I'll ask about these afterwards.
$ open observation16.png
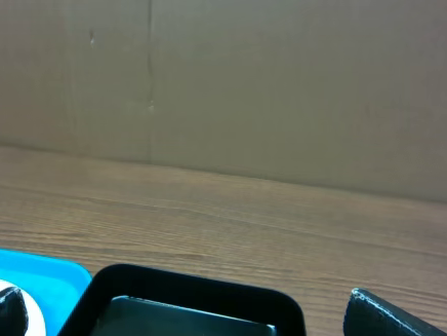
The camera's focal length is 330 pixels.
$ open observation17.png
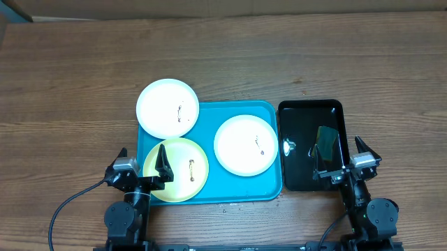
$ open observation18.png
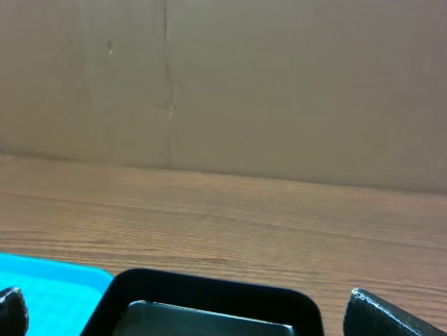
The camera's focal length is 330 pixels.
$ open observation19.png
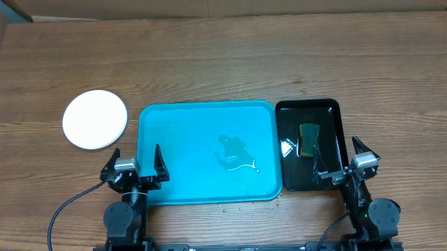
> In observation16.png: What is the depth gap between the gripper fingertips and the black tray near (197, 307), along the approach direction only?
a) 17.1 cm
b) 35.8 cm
a)
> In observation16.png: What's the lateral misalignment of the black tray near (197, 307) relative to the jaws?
right 1.2 cm
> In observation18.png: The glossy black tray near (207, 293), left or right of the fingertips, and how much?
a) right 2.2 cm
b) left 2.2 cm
a)
